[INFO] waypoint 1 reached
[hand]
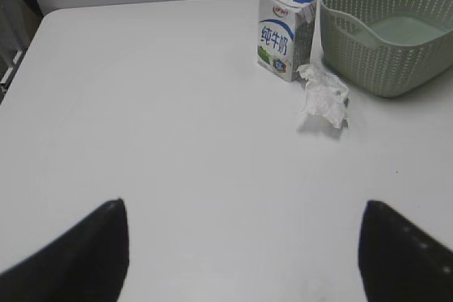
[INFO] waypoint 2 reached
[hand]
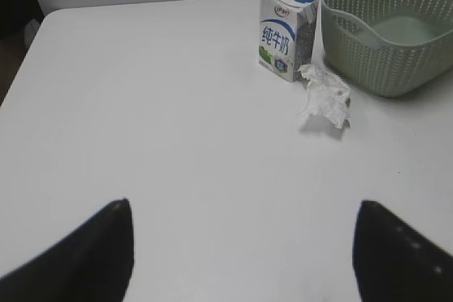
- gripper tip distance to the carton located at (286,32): 16.0 inches
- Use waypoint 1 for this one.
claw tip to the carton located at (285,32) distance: 15.9 inches
